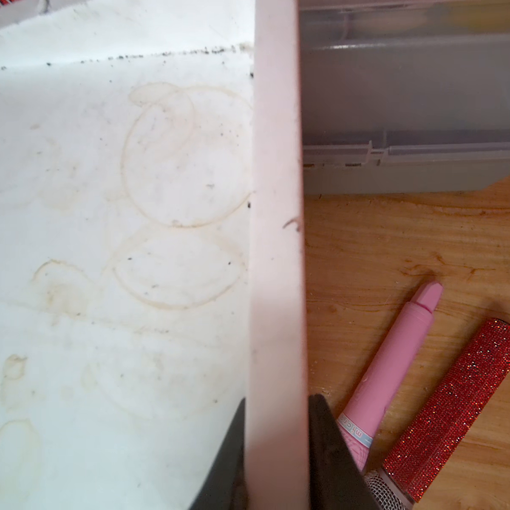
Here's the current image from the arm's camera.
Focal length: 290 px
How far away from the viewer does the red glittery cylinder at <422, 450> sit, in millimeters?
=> 270 mm
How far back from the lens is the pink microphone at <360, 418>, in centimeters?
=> 28.1 cm
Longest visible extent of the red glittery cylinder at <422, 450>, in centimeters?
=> 18.3 cm
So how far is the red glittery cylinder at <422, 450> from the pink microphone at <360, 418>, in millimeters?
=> 61 mm
